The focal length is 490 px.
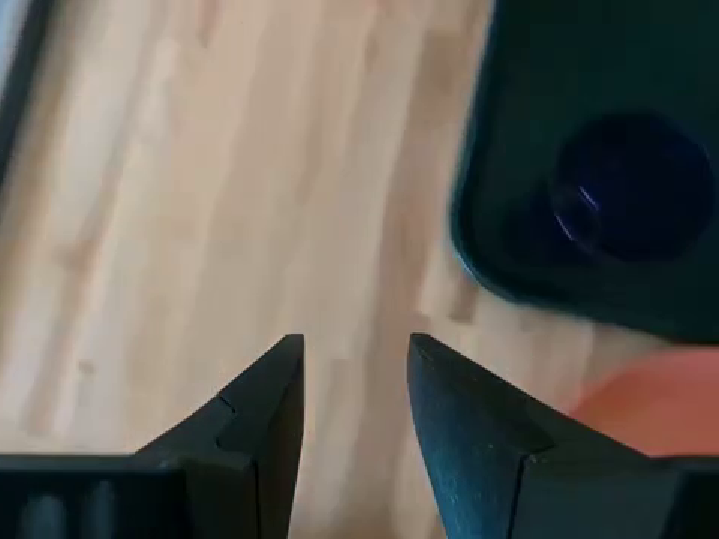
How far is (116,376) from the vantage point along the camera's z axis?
38.1cm

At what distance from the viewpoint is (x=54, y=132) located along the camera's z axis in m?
0.399

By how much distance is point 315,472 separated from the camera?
1.234ft

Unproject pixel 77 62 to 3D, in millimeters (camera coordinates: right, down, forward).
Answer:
(-249, -183, 406)

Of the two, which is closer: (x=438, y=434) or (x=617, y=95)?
(x=438, y=434)

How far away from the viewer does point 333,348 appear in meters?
0.386

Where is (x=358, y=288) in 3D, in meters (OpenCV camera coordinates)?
(-0.002, 0.015, 0.391)

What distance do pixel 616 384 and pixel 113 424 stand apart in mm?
388

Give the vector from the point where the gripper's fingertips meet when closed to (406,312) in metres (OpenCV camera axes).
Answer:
(0.036, 0.014, 0.280)

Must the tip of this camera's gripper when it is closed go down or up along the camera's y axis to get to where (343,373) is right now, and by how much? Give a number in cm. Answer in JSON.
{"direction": "down", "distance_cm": 6.3}

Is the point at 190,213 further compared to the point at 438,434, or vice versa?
the point at 190,213

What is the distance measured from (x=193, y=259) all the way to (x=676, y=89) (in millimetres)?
414

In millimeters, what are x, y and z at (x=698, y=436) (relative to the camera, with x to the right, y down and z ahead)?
(246, 122, 371)

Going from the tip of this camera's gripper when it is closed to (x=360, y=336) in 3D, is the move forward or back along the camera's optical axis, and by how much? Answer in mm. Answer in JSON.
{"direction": "forward", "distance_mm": 278}

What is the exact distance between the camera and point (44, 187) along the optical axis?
395mm

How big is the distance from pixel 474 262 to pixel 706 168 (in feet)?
0.662

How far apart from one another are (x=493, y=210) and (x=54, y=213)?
367 mm

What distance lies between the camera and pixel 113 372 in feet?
1.251

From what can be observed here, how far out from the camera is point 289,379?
0.263 ft

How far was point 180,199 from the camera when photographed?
396mm

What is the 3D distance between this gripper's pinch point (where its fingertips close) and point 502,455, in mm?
48

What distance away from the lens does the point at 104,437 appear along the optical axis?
376 mm

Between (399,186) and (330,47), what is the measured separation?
134 mm

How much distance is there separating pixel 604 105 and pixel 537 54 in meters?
0.068

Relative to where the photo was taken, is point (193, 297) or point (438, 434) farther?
point (193, 297)
